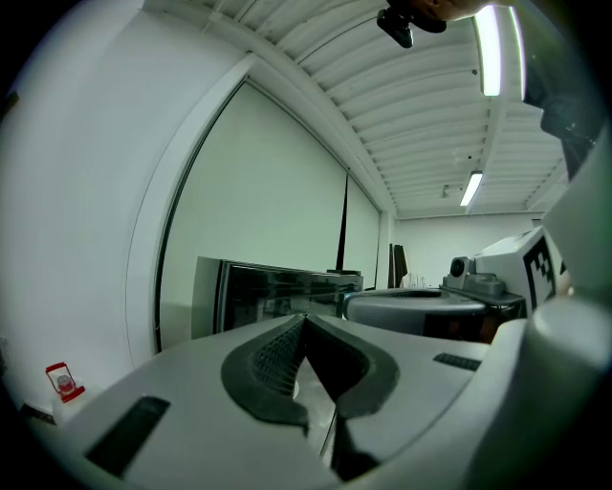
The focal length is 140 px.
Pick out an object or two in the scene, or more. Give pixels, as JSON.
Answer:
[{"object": "fridge", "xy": [277, 292]}]

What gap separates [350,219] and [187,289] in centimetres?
197.2

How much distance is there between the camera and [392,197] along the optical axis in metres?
3.066

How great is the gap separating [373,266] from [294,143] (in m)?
2.438

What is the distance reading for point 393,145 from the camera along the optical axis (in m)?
1.698

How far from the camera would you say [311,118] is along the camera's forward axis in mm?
1274

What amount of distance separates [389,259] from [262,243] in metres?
3.045

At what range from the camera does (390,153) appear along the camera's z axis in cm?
186.3

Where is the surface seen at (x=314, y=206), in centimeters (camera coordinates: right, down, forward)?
(9.6, -39.9, 145.0)

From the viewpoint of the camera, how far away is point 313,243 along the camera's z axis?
56.68 inches

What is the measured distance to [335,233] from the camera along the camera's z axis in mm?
1755

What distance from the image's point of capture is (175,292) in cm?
59.1

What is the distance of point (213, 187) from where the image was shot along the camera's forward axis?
2.457 feet

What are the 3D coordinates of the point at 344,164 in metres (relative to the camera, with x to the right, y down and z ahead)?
(0.578, -1.173, 1.897)

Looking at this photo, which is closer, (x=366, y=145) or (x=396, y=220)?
(x=366, y=145)

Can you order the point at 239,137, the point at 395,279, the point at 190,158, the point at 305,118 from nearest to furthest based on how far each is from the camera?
the point at 190,158 < the point at 239,137 < the point at 305,118 < the point at 395,279

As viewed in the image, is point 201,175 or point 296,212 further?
point 296,212

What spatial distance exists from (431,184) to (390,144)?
1432 mm
